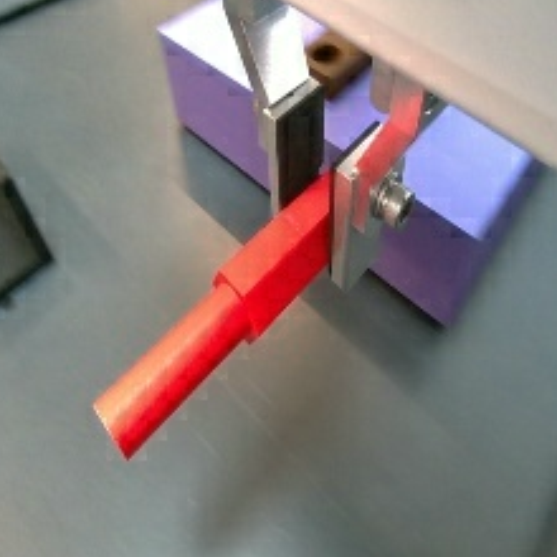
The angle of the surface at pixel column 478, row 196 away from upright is 89°.
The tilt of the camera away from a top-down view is 44°.
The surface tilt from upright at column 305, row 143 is 7°.
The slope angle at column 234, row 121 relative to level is 90°.
